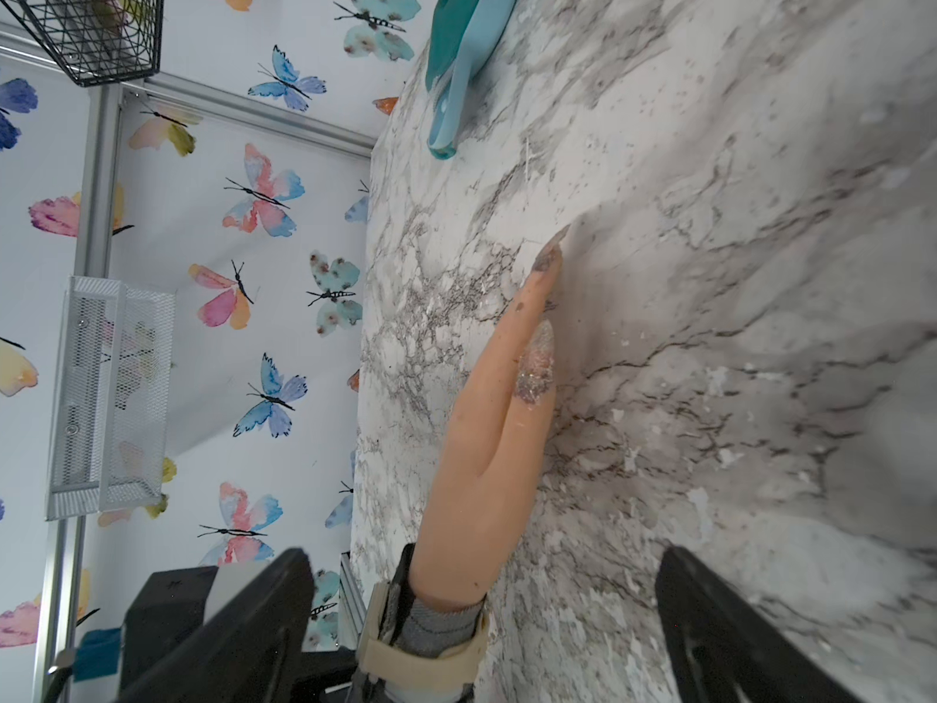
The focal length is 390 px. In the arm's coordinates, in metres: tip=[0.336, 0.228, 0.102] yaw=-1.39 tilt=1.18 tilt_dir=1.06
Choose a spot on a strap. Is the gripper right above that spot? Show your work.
Strap: pixel (444, 672)
Where the gripper would land: (716, 526)
Offset right in the picture ~ -0.083 m
Offset up in the picture ~ -0.066 m
Picture right, in the arm's axes = (cos(yaw), sin(yaw)) = (cos(-1.39), sin(-1.39)) = (0.180, -0.984)
Picture up, in the arm's axes = (-sin(yaw), cos(yaw)) = (0.984, 0.180)
Move = offset right * picture right + offset up * picture up = -0.083 * (0.180, -0.984) + (-0.066) * (0.984, 0.180) = (-0.080, 0.070) m
New position = tip + move = (0.336, 0.228) + (-0.080, 0.070) = (0.256, 0.298) m
Length of the move = sqrt((-0.080)**2 + 0.070**2) = 0.106 m
Lined up (within 0.02 m)? 0.106 >= 0.02, so no
